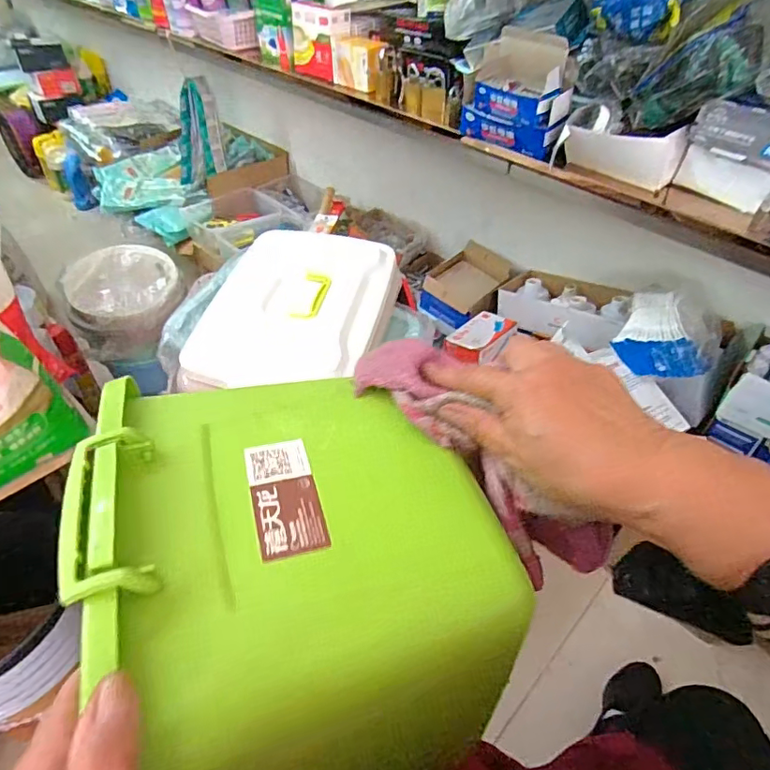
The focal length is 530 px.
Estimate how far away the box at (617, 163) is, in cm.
80.2
